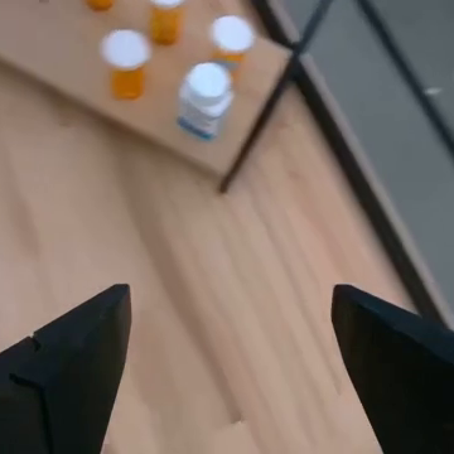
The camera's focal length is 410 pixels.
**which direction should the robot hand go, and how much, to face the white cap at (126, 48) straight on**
Left: 8.3cm; up: 8.1cm.

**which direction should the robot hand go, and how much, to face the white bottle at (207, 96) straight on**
Left: 0.1cm; up: 3.6cm.

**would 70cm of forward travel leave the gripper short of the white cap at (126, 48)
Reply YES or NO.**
NO.

